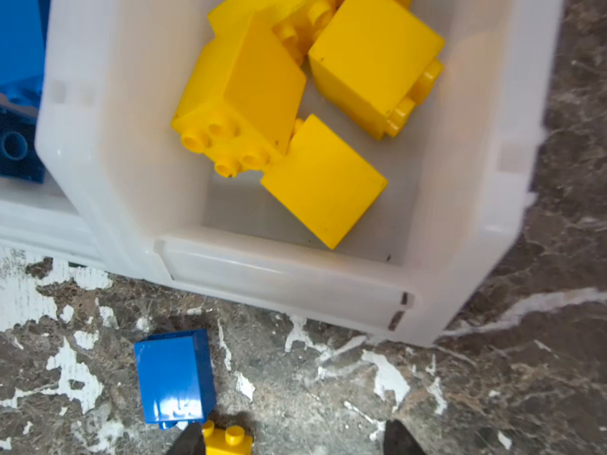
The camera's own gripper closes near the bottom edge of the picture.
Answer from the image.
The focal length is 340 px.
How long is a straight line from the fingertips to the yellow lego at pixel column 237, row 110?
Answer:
around 9.6 cm
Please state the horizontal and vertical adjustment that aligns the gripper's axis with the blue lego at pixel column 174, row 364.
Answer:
left 5.5 cm, then down 3.1 cm
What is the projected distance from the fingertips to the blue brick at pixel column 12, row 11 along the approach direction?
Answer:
around 11.6 cm
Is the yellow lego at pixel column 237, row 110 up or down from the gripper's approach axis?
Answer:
up
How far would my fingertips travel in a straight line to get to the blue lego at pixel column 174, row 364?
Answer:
around 8.6 cm
